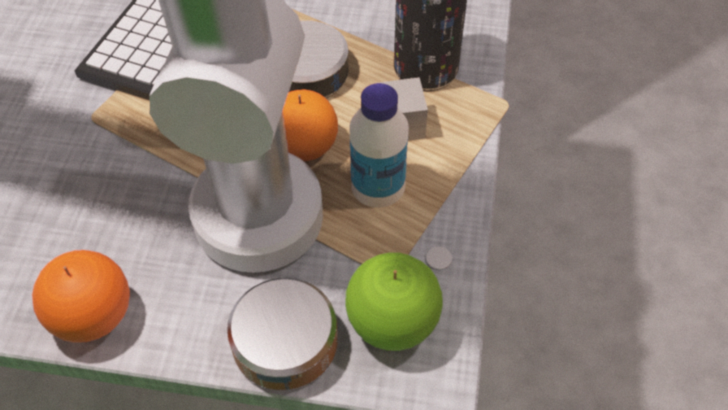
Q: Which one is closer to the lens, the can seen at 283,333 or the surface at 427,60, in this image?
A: The can seen at 283,333 sits closer.
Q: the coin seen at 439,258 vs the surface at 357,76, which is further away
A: The surface at 357,76, it's more distant.
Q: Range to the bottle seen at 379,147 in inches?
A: The bottle seen at 379,147 sits about 26.2 inches away.
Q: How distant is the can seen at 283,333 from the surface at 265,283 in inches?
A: It comes to 1.9 inches.
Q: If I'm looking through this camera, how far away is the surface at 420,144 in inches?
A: It's about 30.5 inches away.
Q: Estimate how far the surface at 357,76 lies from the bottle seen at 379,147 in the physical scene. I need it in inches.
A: The distance is about 7.2 inches.
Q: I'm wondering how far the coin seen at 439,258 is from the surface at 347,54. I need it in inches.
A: Straight line: 9.1 inches.
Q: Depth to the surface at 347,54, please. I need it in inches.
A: 31.5 inches or so.
